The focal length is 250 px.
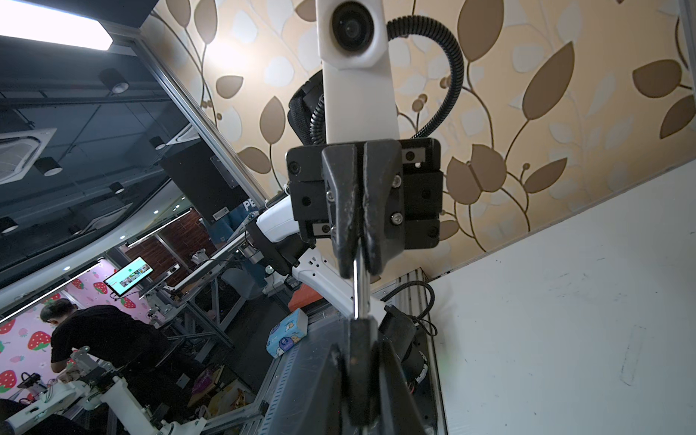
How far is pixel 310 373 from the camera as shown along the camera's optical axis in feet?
2.38

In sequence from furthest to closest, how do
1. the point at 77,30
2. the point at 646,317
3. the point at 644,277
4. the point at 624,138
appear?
the point at 624,138
the point at 77,30
the point at 644,277
the point at 646,317

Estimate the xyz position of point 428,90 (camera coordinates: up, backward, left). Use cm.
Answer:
(28.8, -59.4, -19.8)

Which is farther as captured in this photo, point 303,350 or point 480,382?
point 303,350

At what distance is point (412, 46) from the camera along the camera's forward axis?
565mm

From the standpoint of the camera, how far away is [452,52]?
165 mm

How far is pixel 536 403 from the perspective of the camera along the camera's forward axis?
1.194 feet

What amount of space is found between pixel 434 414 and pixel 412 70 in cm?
66.5

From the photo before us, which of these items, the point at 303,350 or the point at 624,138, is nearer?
the point at 624,138

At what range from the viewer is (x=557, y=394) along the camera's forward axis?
1.167 ft

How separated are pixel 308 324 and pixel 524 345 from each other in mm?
702

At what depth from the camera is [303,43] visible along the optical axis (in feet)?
1.99

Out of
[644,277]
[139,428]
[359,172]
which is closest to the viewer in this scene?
[359,172]

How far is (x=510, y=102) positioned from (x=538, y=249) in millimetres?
331

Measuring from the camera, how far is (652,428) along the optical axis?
278 mm

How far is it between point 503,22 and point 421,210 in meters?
0.60

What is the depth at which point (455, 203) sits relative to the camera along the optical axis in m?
0.69

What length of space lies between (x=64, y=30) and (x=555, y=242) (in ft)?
3.50

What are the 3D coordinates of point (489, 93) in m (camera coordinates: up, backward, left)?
(0.276, -0.574, -0.337)

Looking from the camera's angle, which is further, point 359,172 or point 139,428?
point 139,428

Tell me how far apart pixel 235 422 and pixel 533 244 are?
0.93 m

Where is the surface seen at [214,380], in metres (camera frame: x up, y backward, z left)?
(-1.295, -2.221, 1.129)

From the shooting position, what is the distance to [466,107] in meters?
0.59
